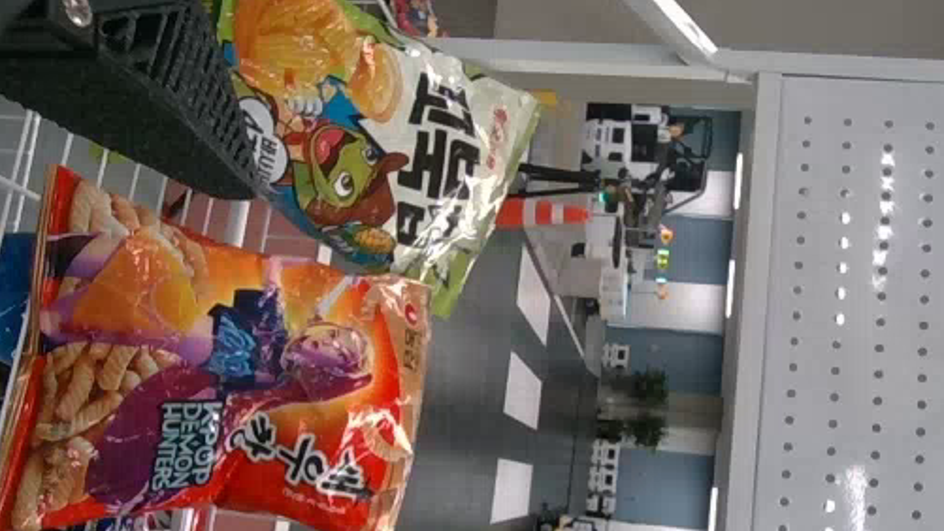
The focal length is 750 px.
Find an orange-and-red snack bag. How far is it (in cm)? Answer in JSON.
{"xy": [198, 370], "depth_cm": 37.5}
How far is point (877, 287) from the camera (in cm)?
44.6
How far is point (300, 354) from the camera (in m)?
0.409
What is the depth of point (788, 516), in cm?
43.1
